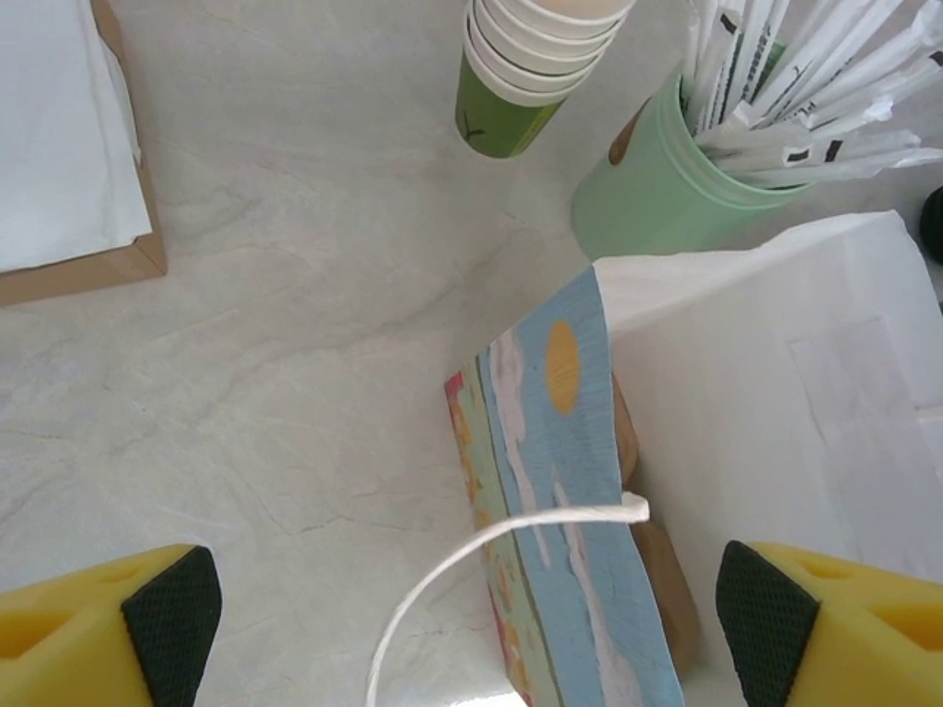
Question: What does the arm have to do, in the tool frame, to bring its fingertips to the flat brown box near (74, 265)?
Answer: 23.3 centimeters left; 3.0 centimeters down; 26.4 centimeters forward

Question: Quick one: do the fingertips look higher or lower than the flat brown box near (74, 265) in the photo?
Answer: Lower

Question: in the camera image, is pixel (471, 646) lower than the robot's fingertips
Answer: Yes

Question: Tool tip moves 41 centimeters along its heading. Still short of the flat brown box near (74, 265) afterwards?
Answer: No

